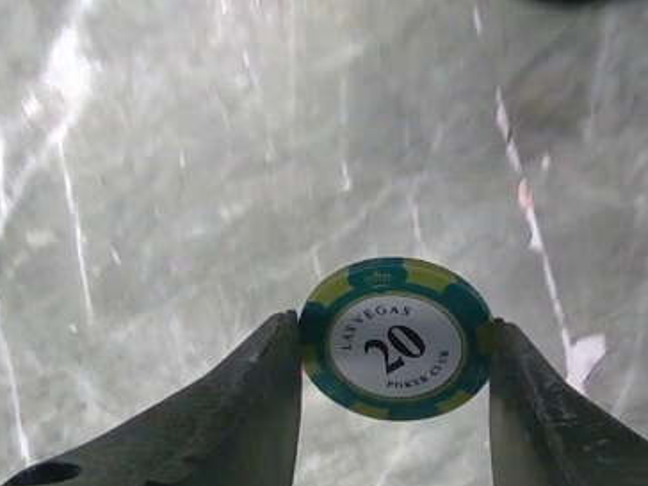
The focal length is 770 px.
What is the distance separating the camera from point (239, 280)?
244 millimetres

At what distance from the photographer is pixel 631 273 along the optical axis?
22.7 cm

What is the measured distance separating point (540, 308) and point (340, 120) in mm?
85

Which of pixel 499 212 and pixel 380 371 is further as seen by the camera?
pixel 499 212

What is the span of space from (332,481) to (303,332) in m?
0.136

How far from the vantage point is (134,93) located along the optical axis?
229 mm

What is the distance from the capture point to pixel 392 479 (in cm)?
26.2

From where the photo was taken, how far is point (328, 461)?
263mm

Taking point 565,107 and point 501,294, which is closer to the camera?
point 565,107

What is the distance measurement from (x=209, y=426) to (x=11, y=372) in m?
0.195

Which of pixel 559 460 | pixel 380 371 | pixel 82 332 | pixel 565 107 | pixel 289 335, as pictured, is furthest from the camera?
pixel 82 332

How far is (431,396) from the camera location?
0.503ft

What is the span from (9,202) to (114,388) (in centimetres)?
6.8

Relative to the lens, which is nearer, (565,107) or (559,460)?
(559,460)

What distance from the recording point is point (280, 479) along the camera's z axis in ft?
0.373

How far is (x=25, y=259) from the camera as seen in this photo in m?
0.251

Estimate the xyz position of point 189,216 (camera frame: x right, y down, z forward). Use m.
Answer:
(-0.039, -0.008, 0.239)

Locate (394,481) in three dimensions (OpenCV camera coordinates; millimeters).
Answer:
(25, 82, 262)

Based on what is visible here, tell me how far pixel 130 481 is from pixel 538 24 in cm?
17.5

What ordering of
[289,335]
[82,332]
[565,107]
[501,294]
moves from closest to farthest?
[289,335] < [565,107] < [501,294] < [82,332]

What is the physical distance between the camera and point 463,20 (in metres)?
0.210

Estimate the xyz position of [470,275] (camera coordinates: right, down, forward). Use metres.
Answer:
(0.046, 0.010, 0.234)

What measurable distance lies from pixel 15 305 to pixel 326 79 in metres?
0.123
